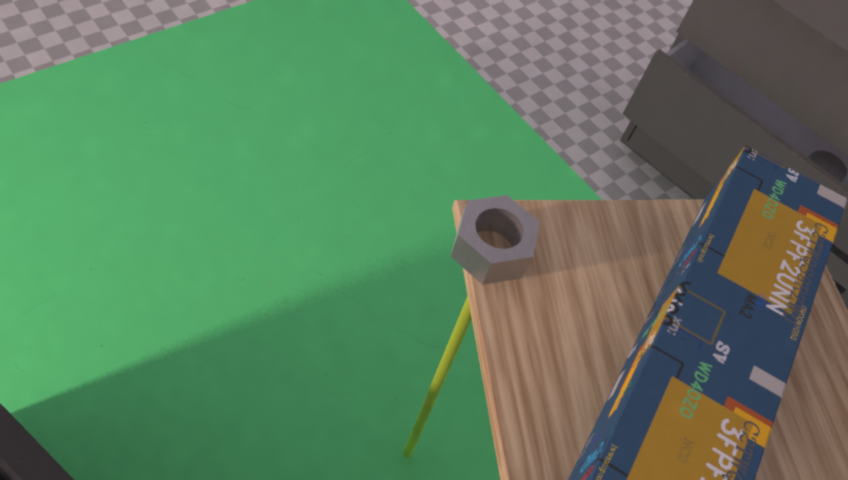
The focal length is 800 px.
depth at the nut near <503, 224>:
34.5 cm.
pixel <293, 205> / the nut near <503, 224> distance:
37.1 cm.
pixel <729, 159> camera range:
133.2 cm.
